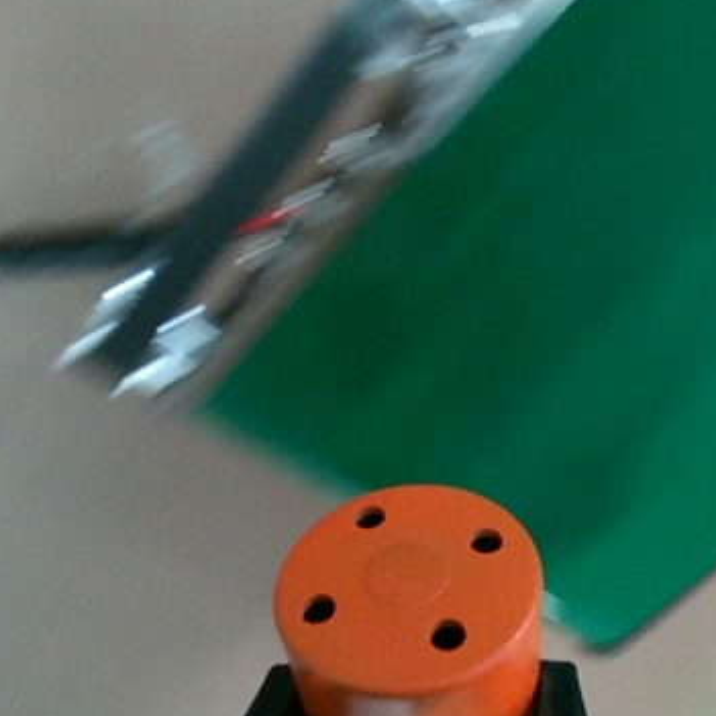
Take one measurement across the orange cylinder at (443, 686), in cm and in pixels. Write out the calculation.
True span ≈ 3.9 cm
Opposite edges: (298, 686), (535, 686)
Span in the image = 535 - 298 = 237 px
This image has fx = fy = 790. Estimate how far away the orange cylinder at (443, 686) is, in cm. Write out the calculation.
Distance from the camera = focal length · true span / span in the image = 790 · 3.9 / 237 = 13.0 cm
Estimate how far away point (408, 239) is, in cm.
16.7
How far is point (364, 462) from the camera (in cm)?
19.6
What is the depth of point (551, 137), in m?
0.16
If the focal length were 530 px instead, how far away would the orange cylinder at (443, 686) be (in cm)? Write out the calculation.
Distance from the camera = focal length · true span / span in the image = 530 · 3.9 / 237 = 8.7 cm
